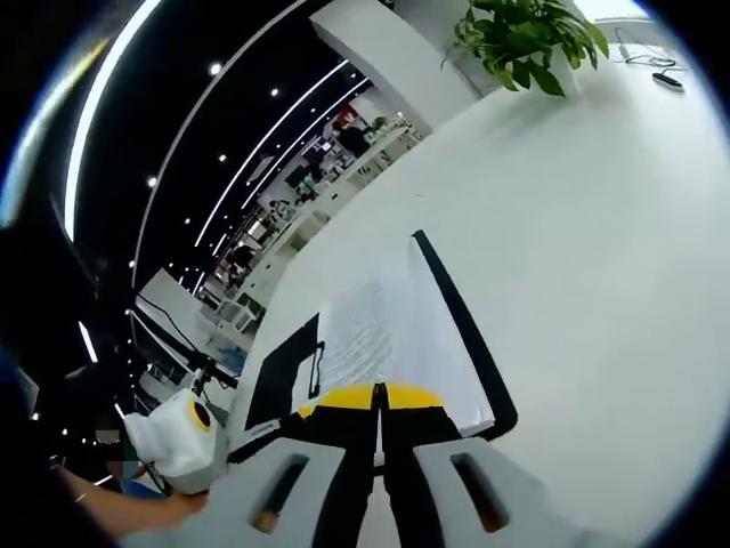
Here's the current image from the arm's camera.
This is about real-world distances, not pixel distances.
Prompt: distance from the spot at pixel 268,357 to the spot at pixel 343,396? A rough figure will do. Tell me briefly.
Response: Approximately 21 in.

Prompt: distance from the spot at pixel 546,389 to the spot at pixel 357,182? A rough figure will do. Tell me briefly.
Response: Approximately 108 in.

Prompt: distance from the spot at pixel 432,106 to the spot at pixel 491,344? A rough figure will do. Tell me briefly.
Response: Approximately 108 in.

Prompt: What's the range from the camera to the spot at pixel 491,344? A rough figure will do. Tell me briefly.
Response: 7 in, roughly.

Prompt: Estimate how far from the lens the spot at pixel 546,389 is. A rough figure will do. Tell me briefly.
Response: 5 in or so.

Prompt: depth from camera for the spot at pixel 343,396
A rough figure will do. Tell me briefly.
Response: 4 in or so.

Prompt: Going by depth from the camera, is the spot at pixel 357,182 the nearer one relative to the spot at pixel 268,357? (Y/N)
Response: N

Prompt: Range to the spot at pixel 432,106? A rough figure will do. Tell me briefly.
Response: About 81 in.

